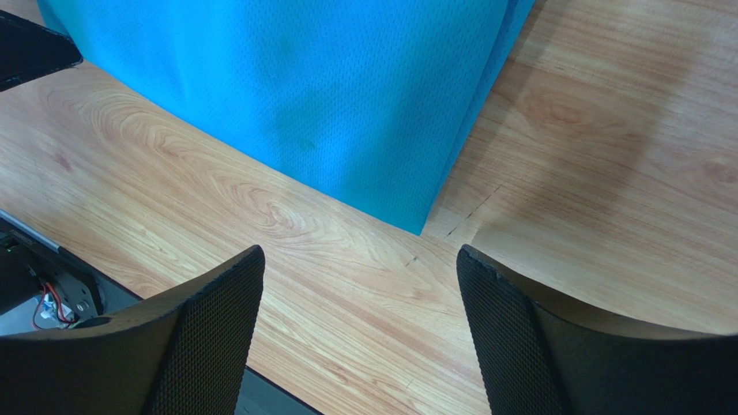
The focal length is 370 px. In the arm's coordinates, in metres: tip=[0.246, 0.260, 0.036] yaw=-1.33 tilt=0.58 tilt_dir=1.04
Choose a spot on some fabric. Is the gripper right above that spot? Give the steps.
Fabric: at (337, 85)
Going straight down, the gripper lands at: (387, 219)
Offset right in the picture ≈ -0.015 m
Offset up in the picture ≈ 0.061 m
Picture right, in the arm's axes = (cos(yaw), sin(yaw)) = (cos(-1.33), sin(-1.33)) = (0.238, -0.971)
Picture up, in the arm's axes = (-sin(yaw), cos(yaw)) = (0.971, 0.238)
Move = offset right * picture right + offset up * picture up = -0.015 * (0.238, -0.971) + 0.061 * (0.971, 0.238) = (0.056, 0.029) m
Goal = tip + move = (0.246, 0.260) + (0.056, 0.029) = (0.302, 0.289) m
Distance to move = sqrt(0.056^2 + 0.029^2) = 0.063 m
Lined up (within 0.02 m)? 0.063 >= 0.02, so no
